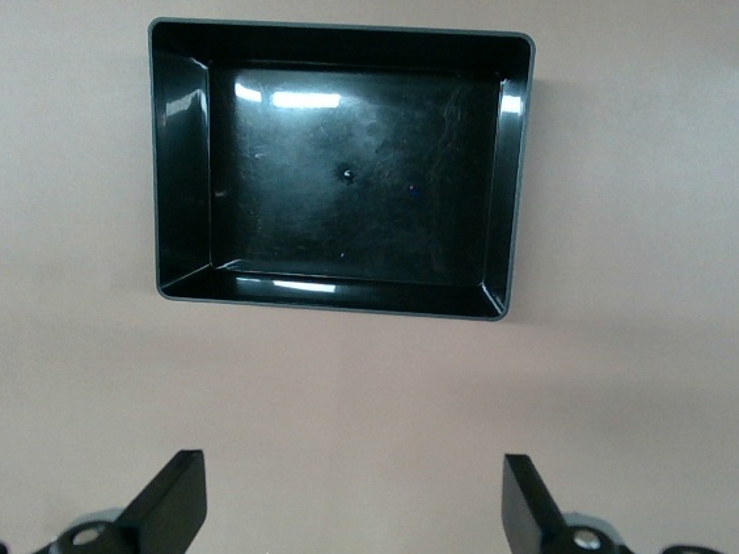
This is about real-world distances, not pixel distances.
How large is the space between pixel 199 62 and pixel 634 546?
716 millimetres

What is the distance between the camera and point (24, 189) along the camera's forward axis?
56.7 cm

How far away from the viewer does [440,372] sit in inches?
22.14

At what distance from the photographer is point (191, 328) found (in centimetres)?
58.0

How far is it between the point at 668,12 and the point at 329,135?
1.153ft

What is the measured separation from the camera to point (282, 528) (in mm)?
615

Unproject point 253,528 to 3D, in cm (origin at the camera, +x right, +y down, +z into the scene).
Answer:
(-14.1, 30.7, 61.8)

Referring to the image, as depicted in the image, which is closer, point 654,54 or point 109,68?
point 654,54

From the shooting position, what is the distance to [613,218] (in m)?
0.513

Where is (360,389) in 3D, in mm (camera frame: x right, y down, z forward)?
(-9, 128, 574)

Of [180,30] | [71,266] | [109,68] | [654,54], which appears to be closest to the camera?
[180,30]

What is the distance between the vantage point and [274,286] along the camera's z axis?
0.532 meters

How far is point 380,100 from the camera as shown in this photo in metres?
0.514

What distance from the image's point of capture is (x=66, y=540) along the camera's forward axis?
107 mm

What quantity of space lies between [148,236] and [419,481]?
41.5 cm

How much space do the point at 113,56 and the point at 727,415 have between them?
30.12 inches

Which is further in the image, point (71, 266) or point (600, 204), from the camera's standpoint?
point (71, 266)

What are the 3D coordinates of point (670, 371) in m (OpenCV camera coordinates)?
(0.330, 0.104, 0.537)

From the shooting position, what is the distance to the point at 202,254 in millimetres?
537

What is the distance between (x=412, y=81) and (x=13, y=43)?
1.358 ft

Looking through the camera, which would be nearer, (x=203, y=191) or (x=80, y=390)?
(x=203, y=191)

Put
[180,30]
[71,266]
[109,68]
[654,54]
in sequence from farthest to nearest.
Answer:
[71,266] → [109,68] → [654,54] → [180,30]

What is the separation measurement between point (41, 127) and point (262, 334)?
32.2cm
